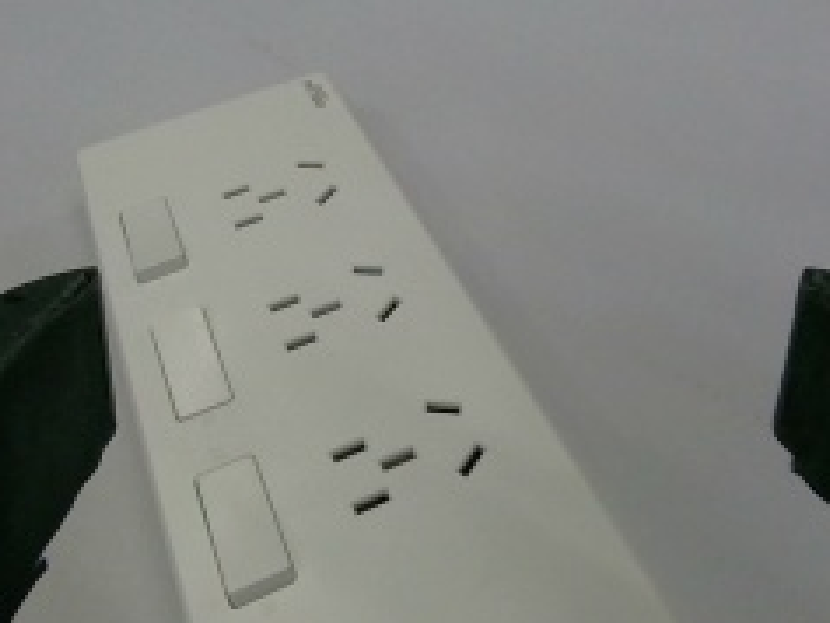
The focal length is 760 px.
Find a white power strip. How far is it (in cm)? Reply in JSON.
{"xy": [393, 533], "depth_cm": 15.4}
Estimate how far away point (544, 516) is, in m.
0.15
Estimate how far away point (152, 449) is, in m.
0.17
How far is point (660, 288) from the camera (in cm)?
21.7
